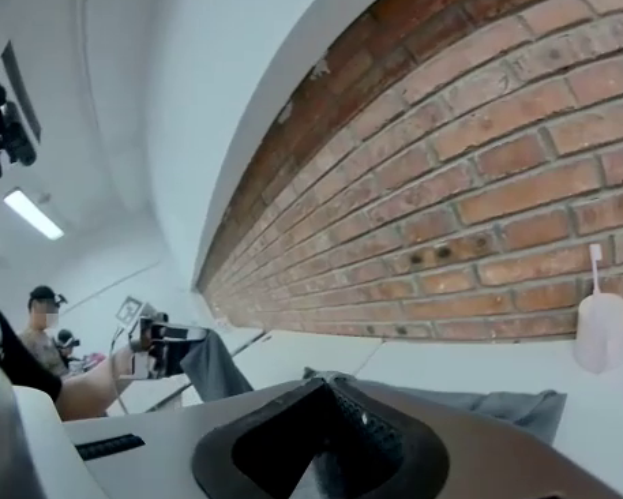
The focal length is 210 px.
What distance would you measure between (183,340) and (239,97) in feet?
1.699

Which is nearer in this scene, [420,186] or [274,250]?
[420,186]

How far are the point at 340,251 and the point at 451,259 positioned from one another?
0.937ft

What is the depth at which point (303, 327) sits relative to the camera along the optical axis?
2.878 feet

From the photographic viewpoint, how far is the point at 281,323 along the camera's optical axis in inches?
41.37

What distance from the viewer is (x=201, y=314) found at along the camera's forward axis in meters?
3.193

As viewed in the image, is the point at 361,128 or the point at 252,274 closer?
the point at 361,128

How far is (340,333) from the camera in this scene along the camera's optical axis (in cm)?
68.6

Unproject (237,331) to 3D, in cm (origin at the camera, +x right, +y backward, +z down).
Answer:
(-62.1, -157.1, 66.8)

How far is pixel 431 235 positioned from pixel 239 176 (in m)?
0.636

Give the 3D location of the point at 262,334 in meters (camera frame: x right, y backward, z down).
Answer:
(-0.333, -1.273, 0.558)

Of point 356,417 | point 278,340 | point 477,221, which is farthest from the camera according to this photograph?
point 278,340

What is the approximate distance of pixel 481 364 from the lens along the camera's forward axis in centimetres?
27.1

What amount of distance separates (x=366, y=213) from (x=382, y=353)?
0.360m

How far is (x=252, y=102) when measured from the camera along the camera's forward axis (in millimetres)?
411

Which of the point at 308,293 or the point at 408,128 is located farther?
the point at 308,293

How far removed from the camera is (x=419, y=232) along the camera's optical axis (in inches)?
14.80

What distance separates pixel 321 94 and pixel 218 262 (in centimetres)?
138.9

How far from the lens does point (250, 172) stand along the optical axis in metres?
0.754

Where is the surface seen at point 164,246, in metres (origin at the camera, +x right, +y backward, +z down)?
(-2.544, -3.206, -0.125)

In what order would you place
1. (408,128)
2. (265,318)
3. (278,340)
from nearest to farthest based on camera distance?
(408,128) < (278,340) < (265,318)

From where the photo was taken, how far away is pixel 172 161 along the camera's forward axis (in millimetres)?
1041

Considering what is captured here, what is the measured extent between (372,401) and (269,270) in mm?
871
